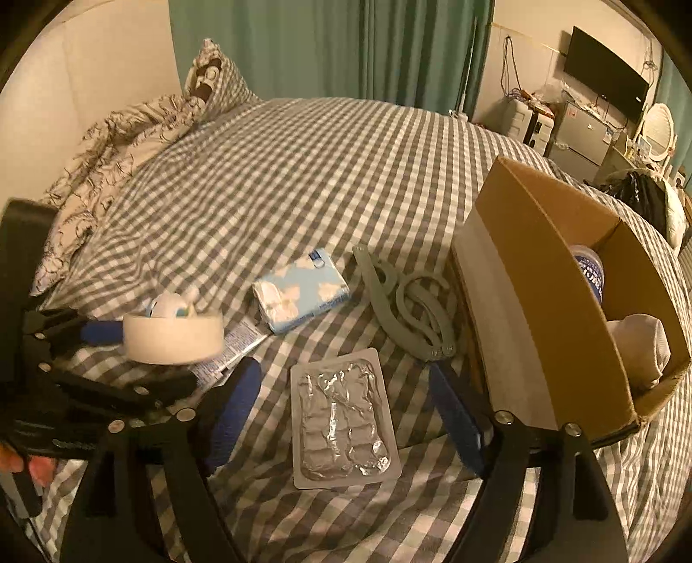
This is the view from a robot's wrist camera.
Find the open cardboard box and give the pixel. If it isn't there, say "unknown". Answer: (541, 260)
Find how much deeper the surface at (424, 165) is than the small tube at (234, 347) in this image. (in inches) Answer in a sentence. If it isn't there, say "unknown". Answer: The surface at (424, 165) is farther from the camera than the small tube at (234, 347) by 4.6 inches.
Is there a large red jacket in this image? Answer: No.
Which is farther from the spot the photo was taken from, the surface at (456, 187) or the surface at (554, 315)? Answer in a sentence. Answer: When the surface at (456, 187) and the surface at (554, 315) are compared by camera distance, the farther is the surface at (456, 187).
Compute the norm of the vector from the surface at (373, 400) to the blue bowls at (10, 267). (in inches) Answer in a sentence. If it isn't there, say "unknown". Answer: unknown
